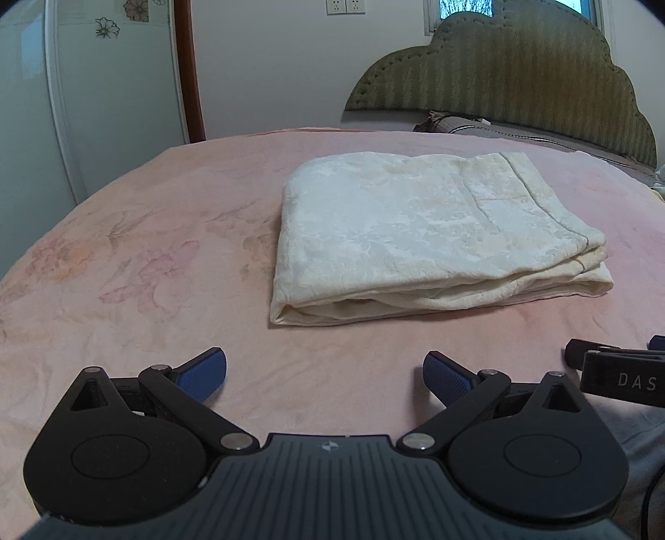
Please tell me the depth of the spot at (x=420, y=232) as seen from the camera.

214mm.

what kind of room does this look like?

a bedroom

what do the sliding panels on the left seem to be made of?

frosted or glossy glass

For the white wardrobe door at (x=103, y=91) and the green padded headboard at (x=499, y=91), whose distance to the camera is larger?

The green padded headboard.

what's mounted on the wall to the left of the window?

a pair of white power outlets is on the wall to the left of the window.

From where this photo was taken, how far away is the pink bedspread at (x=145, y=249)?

256mm.

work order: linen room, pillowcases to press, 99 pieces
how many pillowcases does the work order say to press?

99 pieces

